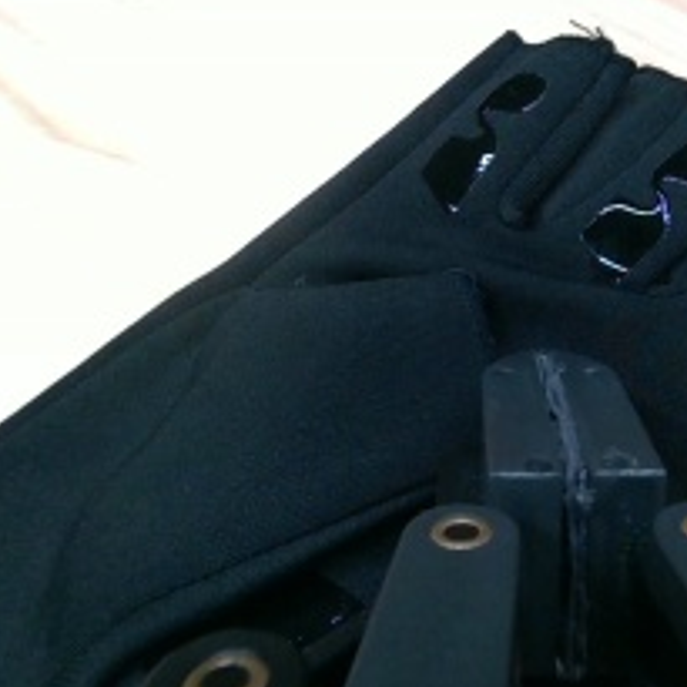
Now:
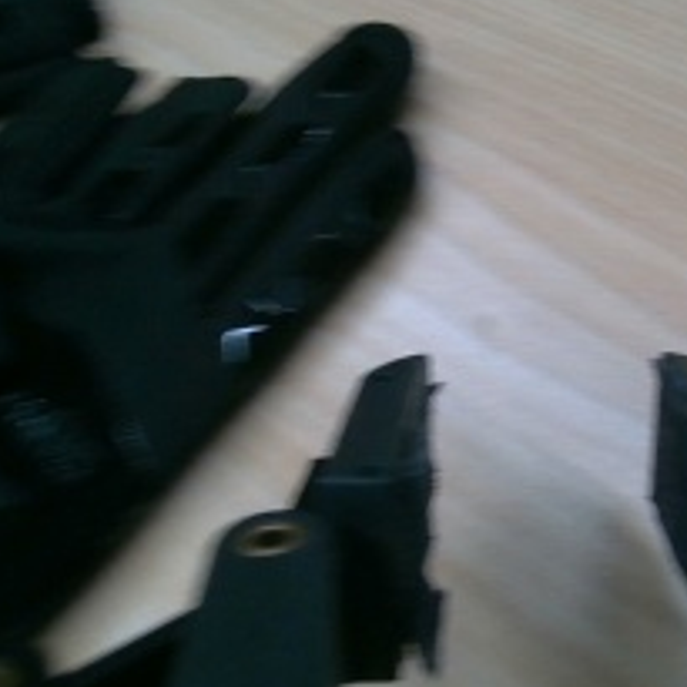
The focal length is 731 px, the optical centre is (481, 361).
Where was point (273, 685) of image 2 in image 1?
on the gripper
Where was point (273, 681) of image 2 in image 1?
on the gripper
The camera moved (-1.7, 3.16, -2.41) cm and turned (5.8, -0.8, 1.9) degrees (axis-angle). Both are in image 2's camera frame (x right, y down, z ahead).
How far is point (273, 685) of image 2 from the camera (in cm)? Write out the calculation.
Same point in image 1: it moves with the camera, so can't triangulate
Estimated depth ≈ 5.1 cm
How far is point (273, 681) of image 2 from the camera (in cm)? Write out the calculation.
Same point in image 1: it moves with the camera, so can't triangulate
Estimated depth ≈ 5.1 cm
